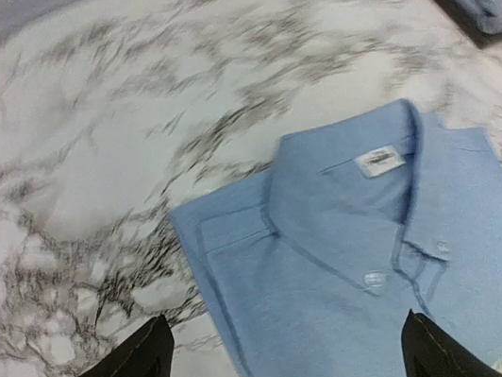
The distance from the camera to the blue cloth near [312, 254] comes out to twenty centimetres.
The lateral correction needed for the blue cloth near [312, 254] is to the right.
